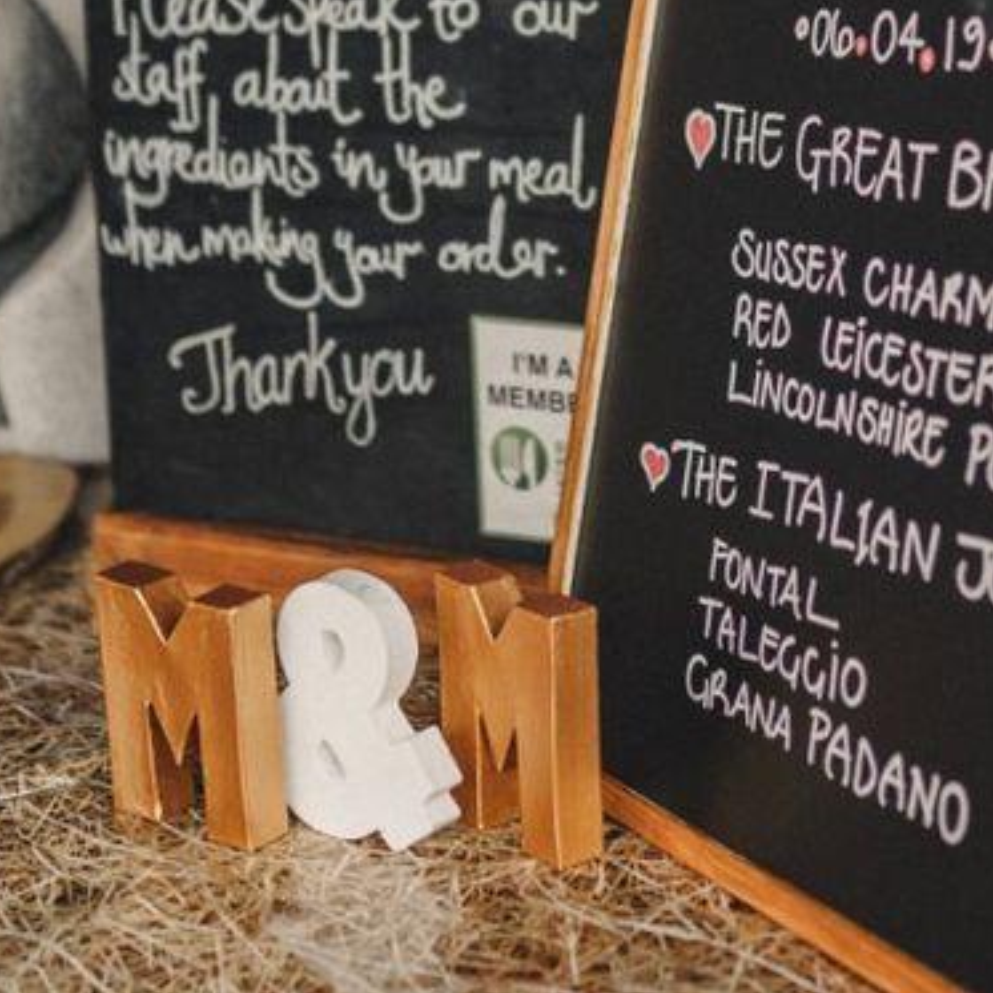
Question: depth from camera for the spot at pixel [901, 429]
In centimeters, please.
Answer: 120.3cm

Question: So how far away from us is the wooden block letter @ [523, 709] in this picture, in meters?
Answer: 1.267m

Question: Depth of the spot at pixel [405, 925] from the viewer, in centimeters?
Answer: 124.6cm

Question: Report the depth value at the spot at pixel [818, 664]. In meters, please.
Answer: 1.227m

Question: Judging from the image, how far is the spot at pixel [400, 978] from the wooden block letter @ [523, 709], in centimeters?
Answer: 11.3cm

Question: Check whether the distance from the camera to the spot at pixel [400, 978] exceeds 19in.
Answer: Yes

